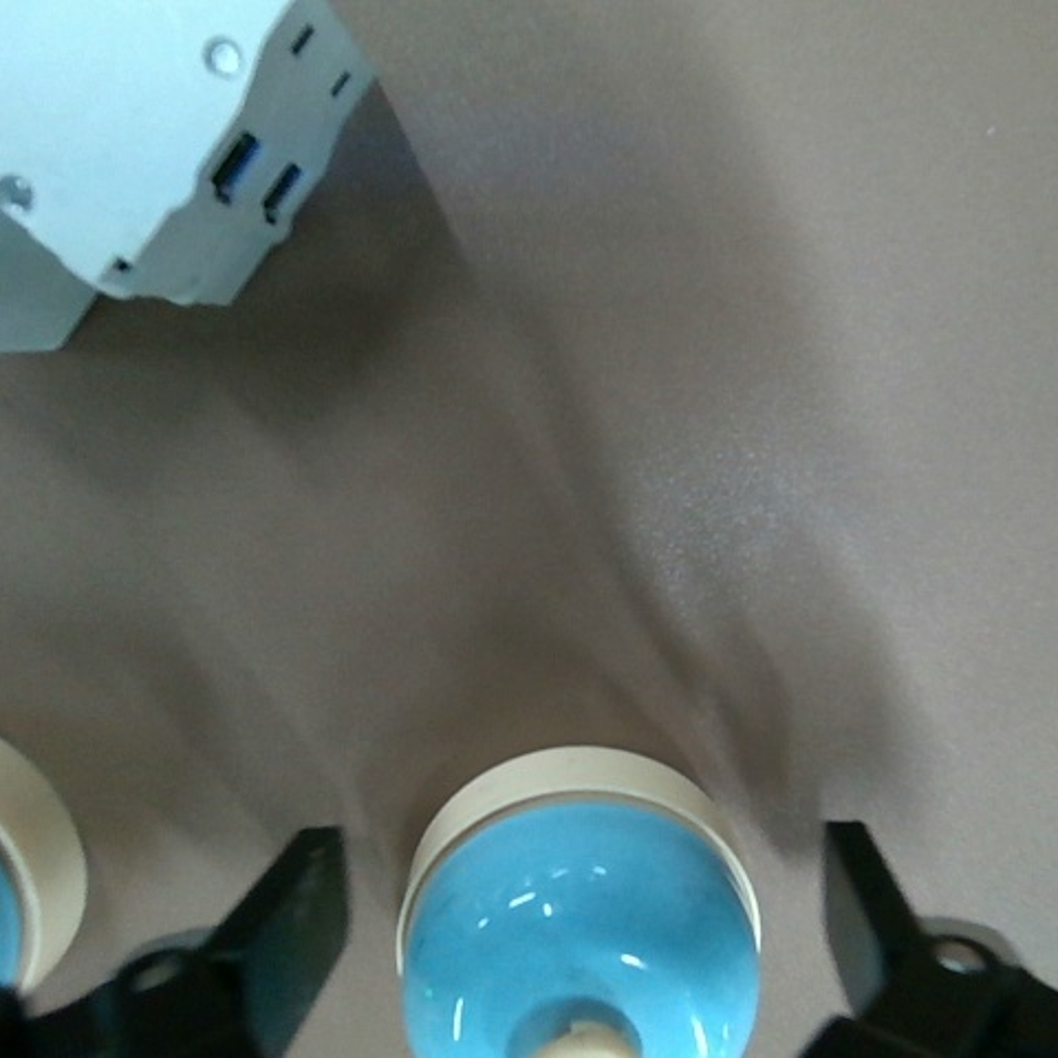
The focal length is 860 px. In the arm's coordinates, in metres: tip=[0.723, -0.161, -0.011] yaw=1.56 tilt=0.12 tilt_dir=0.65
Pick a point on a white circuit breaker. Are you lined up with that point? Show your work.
White circuit breaker: pixel (128, 148)
Spot straight below the gripper: (583, 842)
Error right in the image ~ -0.049 m
Error up in the image ~ 0.115 m
Image right, in the arm's axes = (cos(yaw), sin(yaw)) = (cos(1.56), sin(1.56)) = (0.011, 1.000)
Image up, in the arm's axes = (-sin(yaw), cos(yaw)) = (-1.000, 0.011)
Move = error right * image right + error up * image up = -0.049 * (0.011, 1.000) + 0.115 * (-1.000, 0.011) = (-0.116, -0.048) m
Target = tip + move = (0.723, -0.161) + (-0.116, -0.048) = (0.607, -0.209) m
Length of the move = sqrt((-0.116)**2 + (-0.048)**2) = 0.126 m
Lined up (within 0.02 m)? 0.126 >= 0.02, so no
